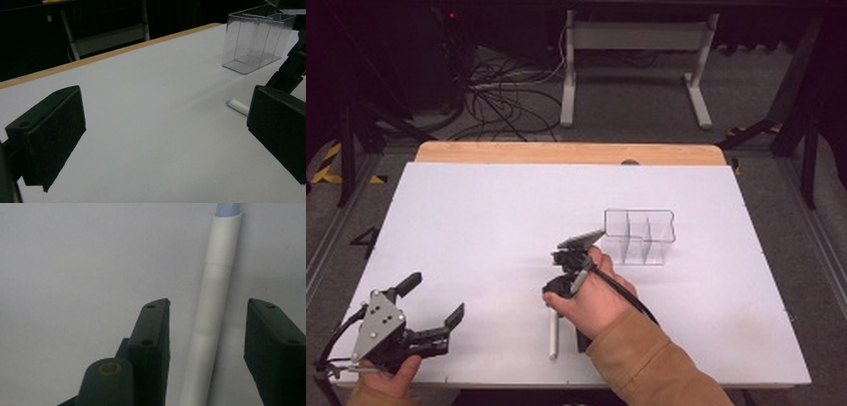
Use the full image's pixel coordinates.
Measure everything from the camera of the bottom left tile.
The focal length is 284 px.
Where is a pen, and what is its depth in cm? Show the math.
Location: (208, 337)
Opposite edges: (193, 328), (220, 333)
Size in the image = √((220 − 193)² + (333 − 328)²) = 27 px
Real size ≈ 1.3 cm
Distance = focal length × real size ÷ size in the image = 284 × 1.3 ÷ 27 = 13.7 cm
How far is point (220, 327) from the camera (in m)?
0.134
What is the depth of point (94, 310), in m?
0.158
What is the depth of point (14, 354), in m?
0.178
